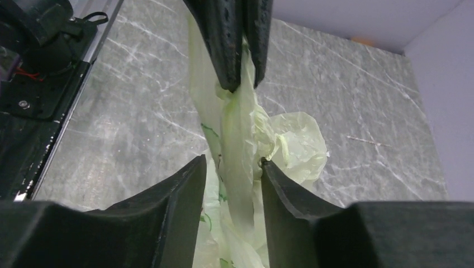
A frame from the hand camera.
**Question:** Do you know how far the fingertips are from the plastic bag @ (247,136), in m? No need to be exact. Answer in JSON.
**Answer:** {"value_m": 0.05}

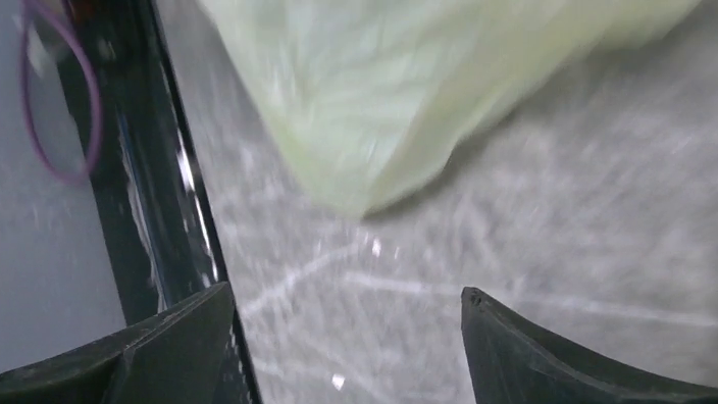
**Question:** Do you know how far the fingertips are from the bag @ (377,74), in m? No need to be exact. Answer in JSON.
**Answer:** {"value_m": 0.13}

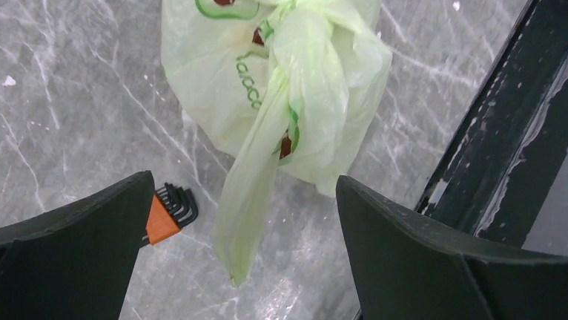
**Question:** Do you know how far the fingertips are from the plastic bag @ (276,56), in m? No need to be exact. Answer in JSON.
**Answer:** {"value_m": 0.10}

